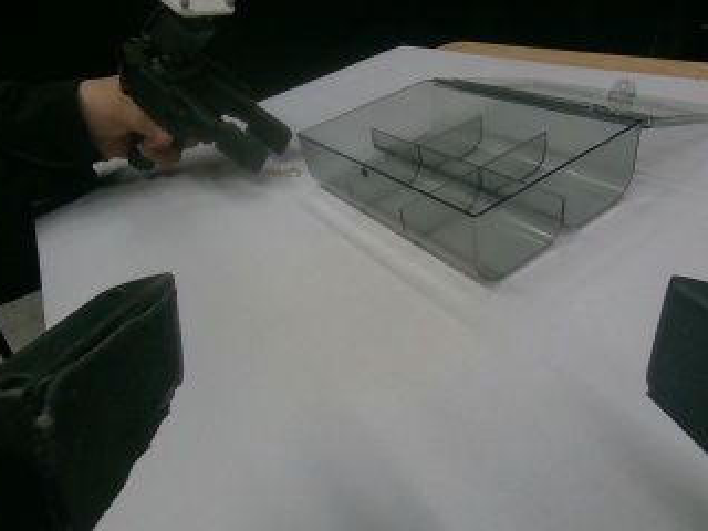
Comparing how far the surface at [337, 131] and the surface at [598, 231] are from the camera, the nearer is the surface at [598, 231].
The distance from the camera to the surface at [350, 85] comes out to 22.3 inches.
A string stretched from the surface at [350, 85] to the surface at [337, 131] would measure 9.2 inches.
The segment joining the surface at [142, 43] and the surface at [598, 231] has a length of 13.9 inches.
